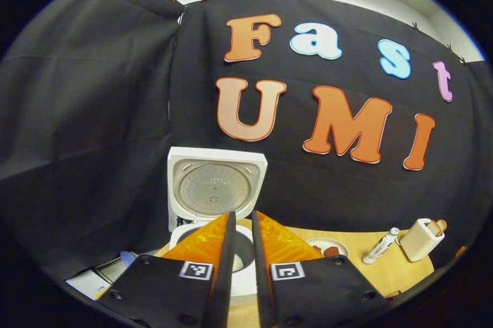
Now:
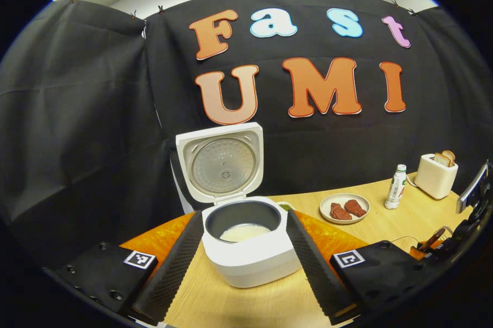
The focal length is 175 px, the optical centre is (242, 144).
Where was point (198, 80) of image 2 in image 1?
[219, 82]
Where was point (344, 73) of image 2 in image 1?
[376, 117]
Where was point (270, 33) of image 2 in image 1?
[310, 51]
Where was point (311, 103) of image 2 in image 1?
[330, 141]
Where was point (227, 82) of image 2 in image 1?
[248, 94]
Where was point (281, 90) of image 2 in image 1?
[303, 118]
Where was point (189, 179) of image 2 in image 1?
[173, 193]
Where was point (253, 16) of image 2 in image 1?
[298, 28]
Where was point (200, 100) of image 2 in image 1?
[215, 104]
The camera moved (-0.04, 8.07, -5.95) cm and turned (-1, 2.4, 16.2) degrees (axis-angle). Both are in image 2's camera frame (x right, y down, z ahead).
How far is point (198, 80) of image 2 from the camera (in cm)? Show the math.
Same point in image 1: (219, 82)
Lens distortion: too large to triangulate
Depth by eye ≈ 86.5 cm
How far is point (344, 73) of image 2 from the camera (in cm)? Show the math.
Same point in image 1: (376, 117)
Lens distortion: too large to triangulate
Depth by eye ≈ 63.2 cm
